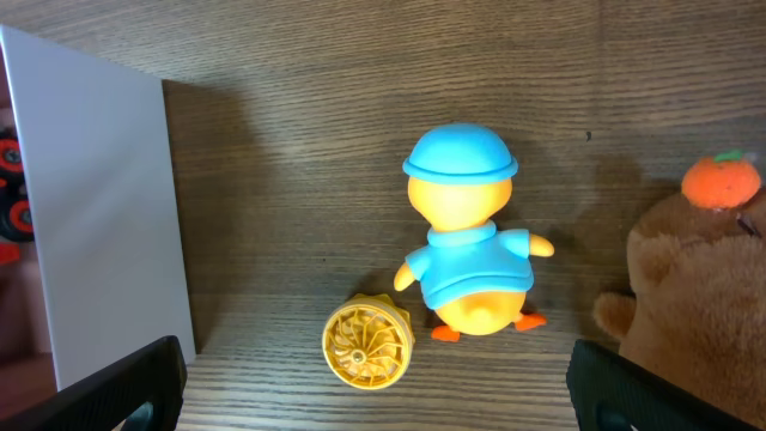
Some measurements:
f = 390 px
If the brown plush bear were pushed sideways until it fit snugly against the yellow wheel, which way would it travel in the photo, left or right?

Left.

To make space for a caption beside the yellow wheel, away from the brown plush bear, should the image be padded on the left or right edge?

Left.

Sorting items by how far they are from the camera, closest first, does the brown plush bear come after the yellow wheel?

No.

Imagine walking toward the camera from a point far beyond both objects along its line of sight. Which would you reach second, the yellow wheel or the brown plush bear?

The brown plush bear.

